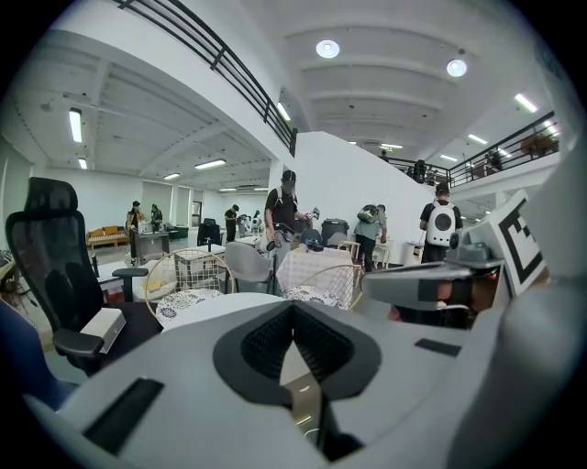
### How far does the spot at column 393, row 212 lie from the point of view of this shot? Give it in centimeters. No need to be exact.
308

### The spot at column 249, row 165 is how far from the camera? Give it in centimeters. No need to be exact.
376

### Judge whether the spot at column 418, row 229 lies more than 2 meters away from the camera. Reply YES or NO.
YES

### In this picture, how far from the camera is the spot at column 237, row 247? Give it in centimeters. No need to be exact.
105

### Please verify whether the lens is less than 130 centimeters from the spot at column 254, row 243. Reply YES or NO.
NO

